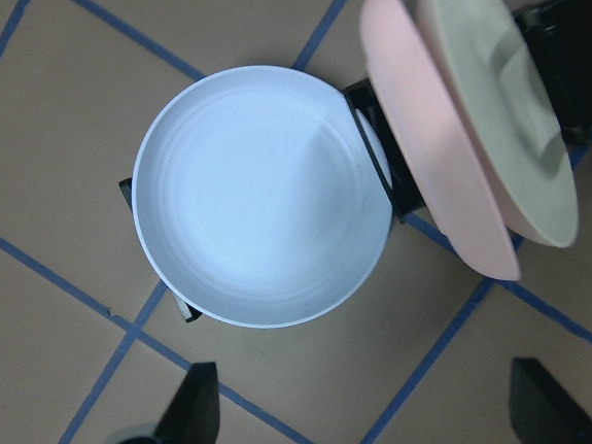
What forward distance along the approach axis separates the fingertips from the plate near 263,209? approx. 248 millimetres
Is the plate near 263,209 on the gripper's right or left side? left
